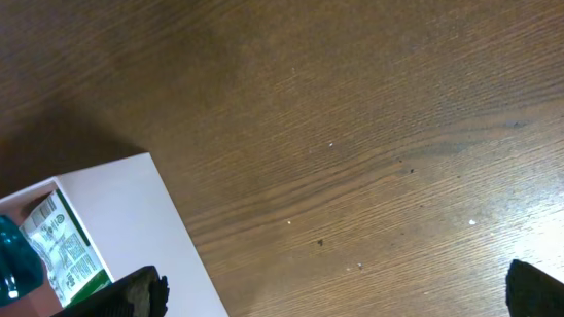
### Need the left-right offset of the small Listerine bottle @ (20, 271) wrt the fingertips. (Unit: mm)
272 left

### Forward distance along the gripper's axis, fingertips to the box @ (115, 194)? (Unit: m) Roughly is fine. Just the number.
0.13

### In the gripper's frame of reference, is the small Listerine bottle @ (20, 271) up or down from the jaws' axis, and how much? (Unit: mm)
141 down

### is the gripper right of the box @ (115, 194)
Yes.

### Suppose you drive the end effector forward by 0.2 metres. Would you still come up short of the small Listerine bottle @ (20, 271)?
No.

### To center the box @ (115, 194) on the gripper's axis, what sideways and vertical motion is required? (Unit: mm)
146 left, 46 down

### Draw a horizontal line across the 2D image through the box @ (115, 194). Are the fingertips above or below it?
Below.

